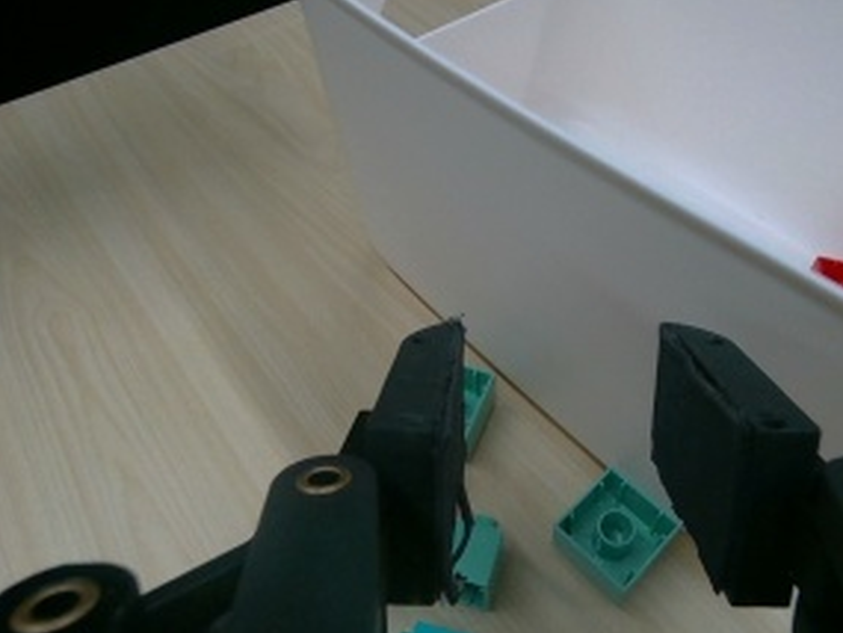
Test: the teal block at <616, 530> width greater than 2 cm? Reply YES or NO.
YES.
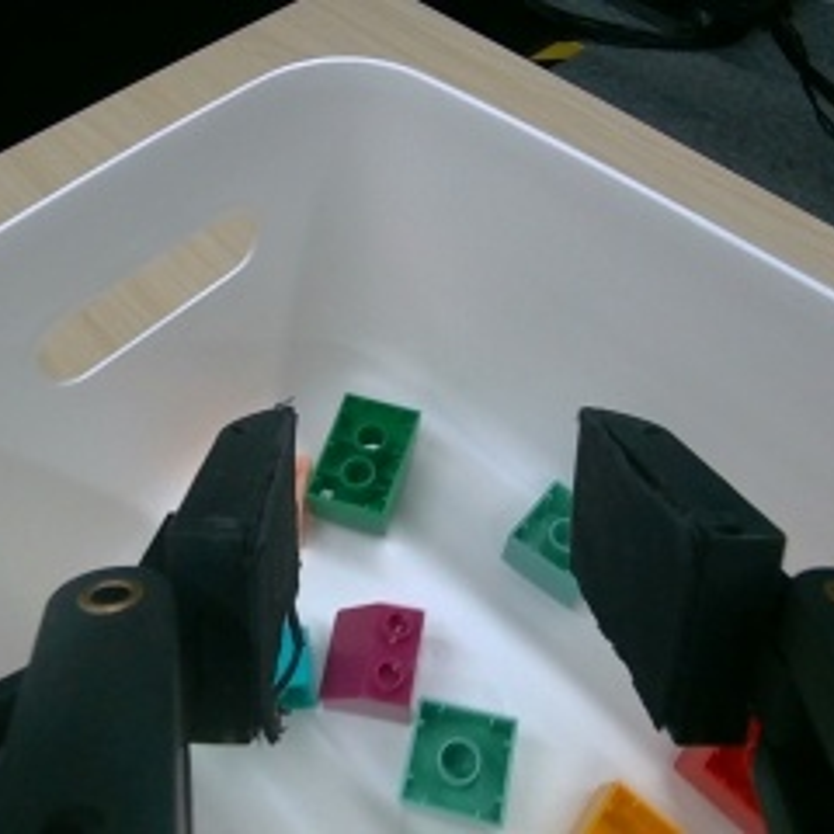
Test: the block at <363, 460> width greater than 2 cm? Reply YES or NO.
YES.
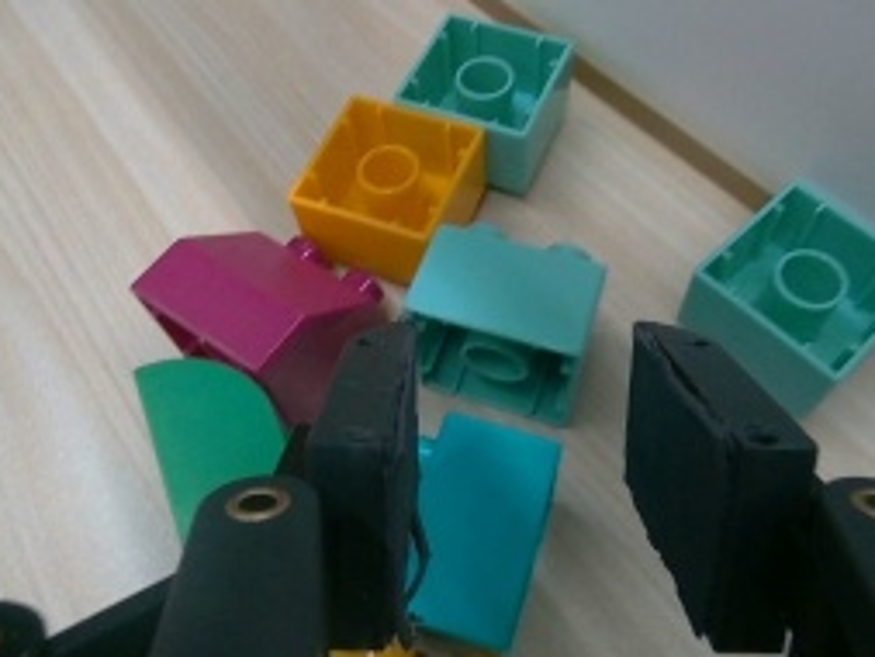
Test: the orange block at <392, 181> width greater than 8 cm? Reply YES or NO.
NO.
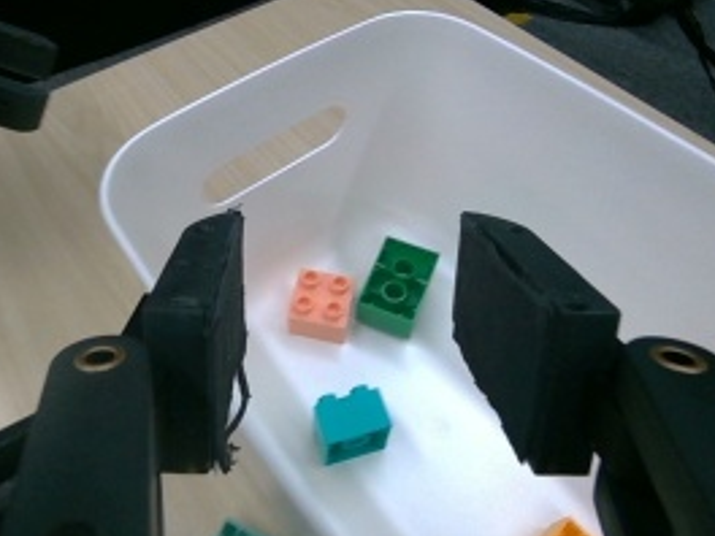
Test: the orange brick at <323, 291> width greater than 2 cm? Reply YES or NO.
YES.
